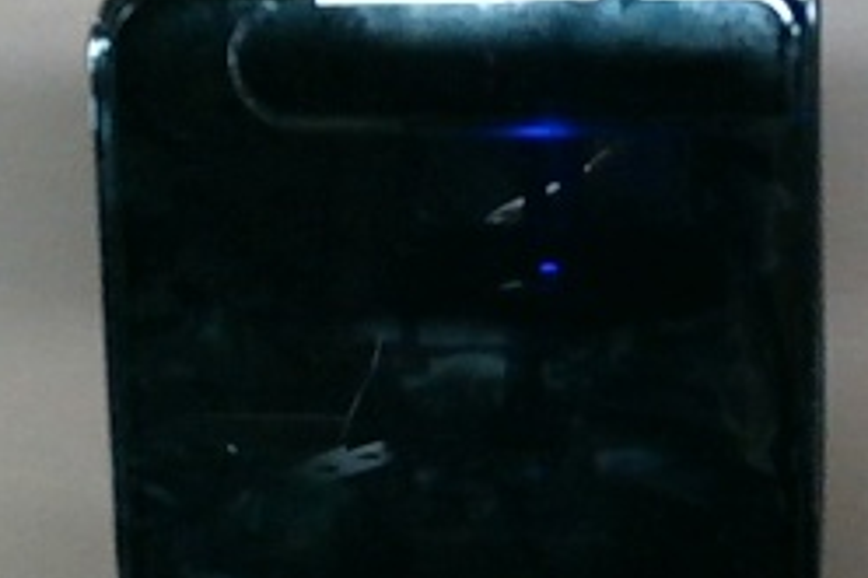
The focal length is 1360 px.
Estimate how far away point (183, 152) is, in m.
0.13
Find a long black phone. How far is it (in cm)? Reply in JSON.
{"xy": [460, 239], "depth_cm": 12.8}
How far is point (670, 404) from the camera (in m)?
0.13
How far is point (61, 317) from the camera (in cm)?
16.4
